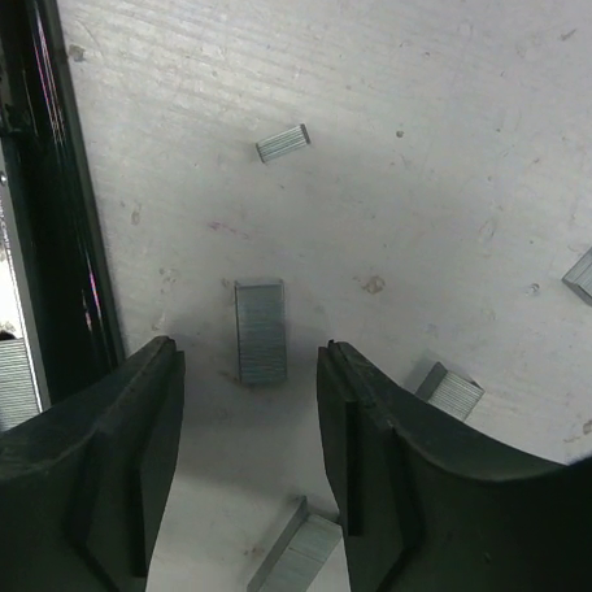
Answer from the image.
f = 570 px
Q: how far is the small silver staple block seen at (x=290, y=140) away from the gripper tips
A rough figure will do.
A: approximately 5 centimeters
